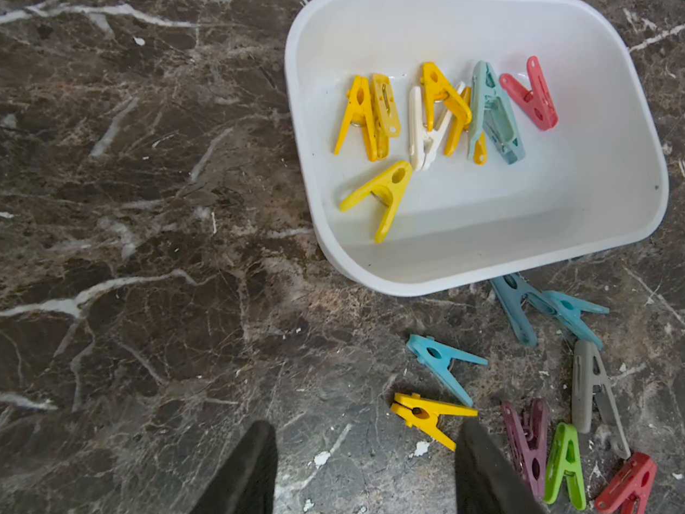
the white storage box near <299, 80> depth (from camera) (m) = 0.190
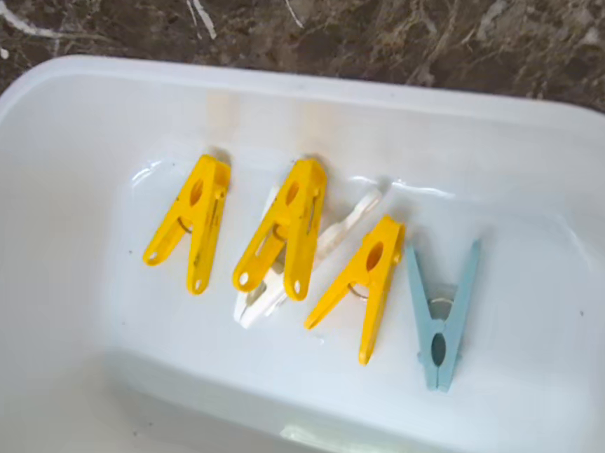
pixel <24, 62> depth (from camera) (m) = 0.277
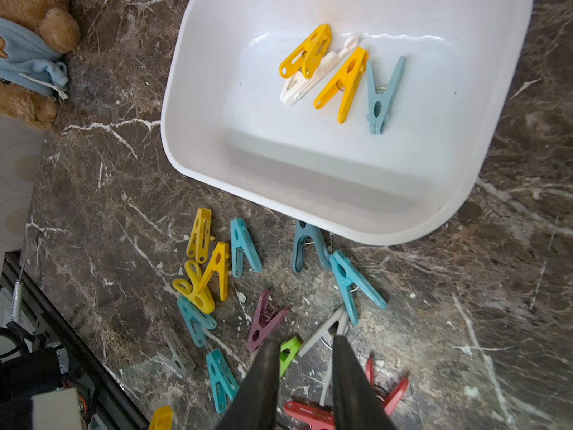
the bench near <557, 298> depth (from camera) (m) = 0.138
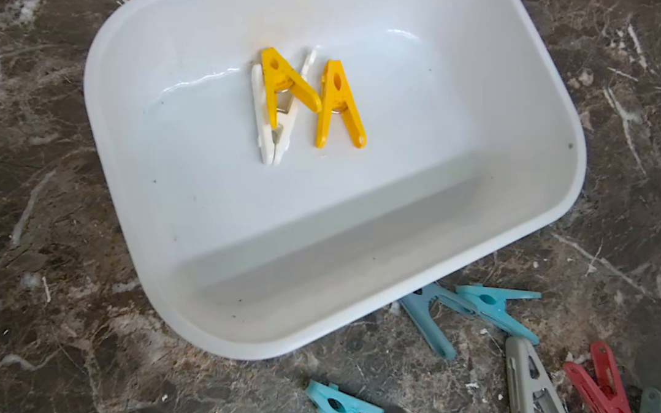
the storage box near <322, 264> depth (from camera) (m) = 0.243
